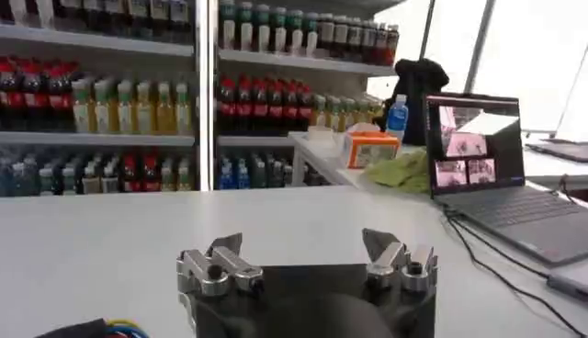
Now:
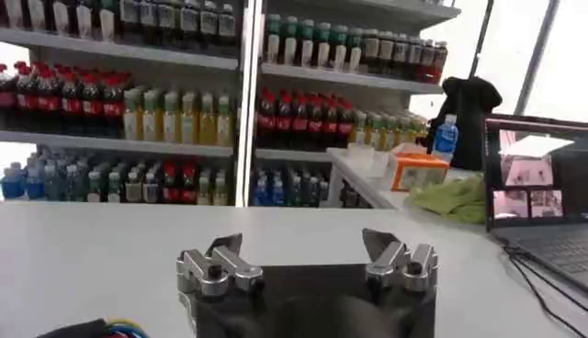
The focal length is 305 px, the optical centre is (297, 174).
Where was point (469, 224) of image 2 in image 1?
[416, 193]
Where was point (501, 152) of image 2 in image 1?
[441, 127]
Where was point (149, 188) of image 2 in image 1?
[108, 183]
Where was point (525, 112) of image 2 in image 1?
[472, 90]
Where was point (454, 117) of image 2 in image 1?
[404, 96]
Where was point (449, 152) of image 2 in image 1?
[401, 129]
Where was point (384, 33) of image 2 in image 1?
[339, 17]
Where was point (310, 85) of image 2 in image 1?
[268, 71]
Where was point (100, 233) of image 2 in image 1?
[59, 224]
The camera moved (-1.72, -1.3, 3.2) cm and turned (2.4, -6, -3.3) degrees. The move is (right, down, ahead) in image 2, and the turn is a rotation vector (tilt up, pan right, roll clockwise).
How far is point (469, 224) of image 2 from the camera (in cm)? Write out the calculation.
In image 1: (416, 193)
Lens distortion: small
With the camera's turn undone = (416, 193) rotated by (-2.4, 6, 3.3) degrees = (453, 215)
Parallax in x = 453 - 469 = -16 px
Pixels from centre = 453 - 297 = 156 px
Depth = (focal length × move right - pixels from centre × move ahead) / parallax = (305 × (-1.72) - 156 × 3.2) / (-16) = (-524.6 - 499.2) / (-16) = -1023.8 / (-16) = 64.0 cm
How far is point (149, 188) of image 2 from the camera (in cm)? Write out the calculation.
In image 1: (108, 183)
Lens distortion: small
With the camera's turn undone = (108, 183) rotated by (-2.4, 6, 3.3) degrees = (149, 186)
Parallax in y = 186 - 188 = -2 px, too small to triangulate
Estimated depth ≈ 127.4 cm
